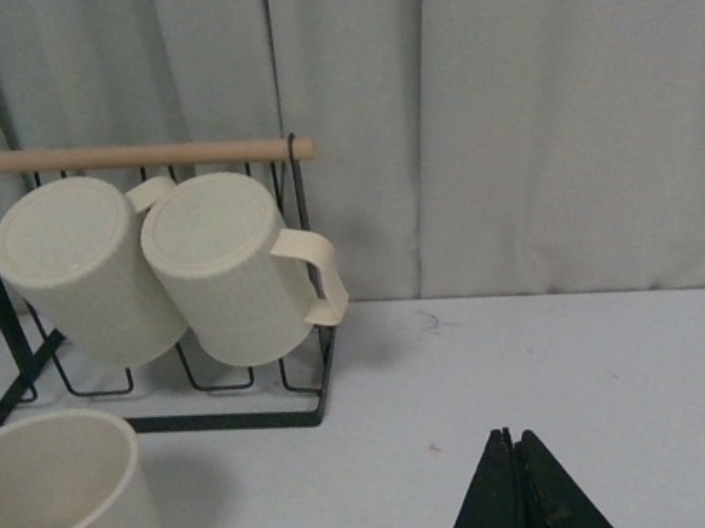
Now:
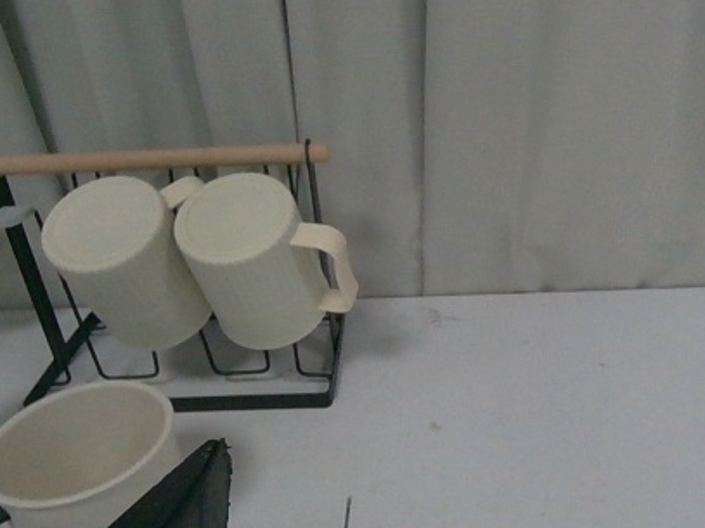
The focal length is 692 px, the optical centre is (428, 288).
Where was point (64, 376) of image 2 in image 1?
[30, 393]
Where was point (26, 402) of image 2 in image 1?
out of view
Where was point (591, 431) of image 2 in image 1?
[604, 454]
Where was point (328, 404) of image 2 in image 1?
[317, 422]
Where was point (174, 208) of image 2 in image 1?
[141, 213]
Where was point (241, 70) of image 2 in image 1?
[218, 56]
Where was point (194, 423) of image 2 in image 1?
[173, 445]
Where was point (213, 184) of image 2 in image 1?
[186, 186]
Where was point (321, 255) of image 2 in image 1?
[306, 264]
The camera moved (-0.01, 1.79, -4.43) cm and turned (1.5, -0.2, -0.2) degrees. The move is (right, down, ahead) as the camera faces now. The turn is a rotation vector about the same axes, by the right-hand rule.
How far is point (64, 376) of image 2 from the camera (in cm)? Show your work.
Same point in image 1: (30, 393)
Lens distortion: small
With the camera's turn undone = (30, 393) rotated by (-1.5, 0.2, 0.2) degrees = (31, 410)
Parallax in y = 410 − 376 = 34 px
Pixels from centre = 410 − 288 = 122 px
Depth = (focal length × move down − pixels from centre × move ahead) ÷ parallax = (692 × 1.79 − 122 × (-4.43)) ÷ 34 = (1238.68 − (-540.46)) ÷ 34 = 1779.14 ÷ 34 = 52.3 cm
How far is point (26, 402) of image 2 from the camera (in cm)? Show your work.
Same point in image 1: out of view, so can't triangulate
Depth by eye ≈ 50.5 cm
